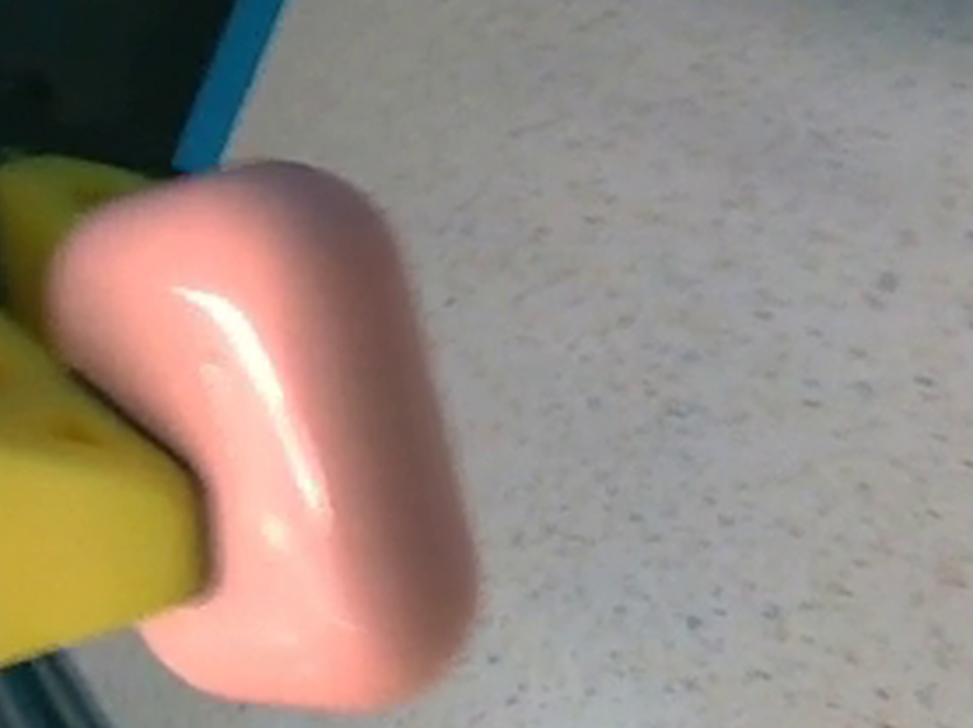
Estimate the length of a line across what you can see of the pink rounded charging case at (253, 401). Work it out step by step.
Real size ≈ 5.6 cm
Opposite edges: (192, 179), (339, 709)
Apparent size = sqrt((339 - 192)^2 + (709 - 179)^2) = 550 px
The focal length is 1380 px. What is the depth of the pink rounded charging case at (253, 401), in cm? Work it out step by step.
Depth = focal length * real size / apparent size = 1380 * 5.6 / 550 = 14.1 cm
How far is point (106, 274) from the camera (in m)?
0.140
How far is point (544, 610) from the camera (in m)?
0.411
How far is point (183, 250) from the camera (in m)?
0.134
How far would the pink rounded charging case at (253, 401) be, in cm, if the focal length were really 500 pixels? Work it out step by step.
Depth = focal length * real size / apparent size = 500 * 5.6 / 550 = 5.1 cm
